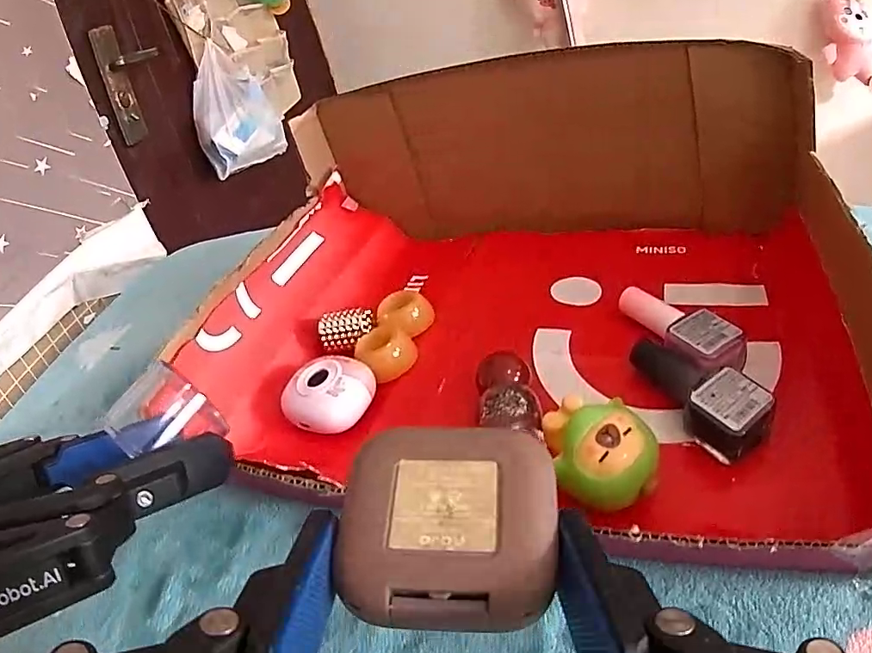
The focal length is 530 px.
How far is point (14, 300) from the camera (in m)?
0.579
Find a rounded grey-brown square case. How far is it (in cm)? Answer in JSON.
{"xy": [448, 531], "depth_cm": 10.6}
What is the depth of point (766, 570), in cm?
16.6
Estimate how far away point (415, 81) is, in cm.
32.9
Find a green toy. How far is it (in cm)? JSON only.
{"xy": [607, 453], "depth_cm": 18.7}
